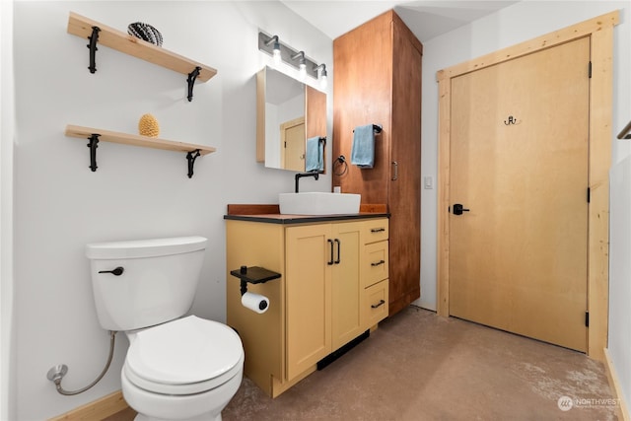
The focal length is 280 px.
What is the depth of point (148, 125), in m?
1.311
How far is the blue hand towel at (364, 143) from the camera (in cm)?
216.6
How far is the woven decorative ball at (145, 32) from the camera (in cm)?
129.5
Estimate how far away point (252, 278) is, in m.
1.318
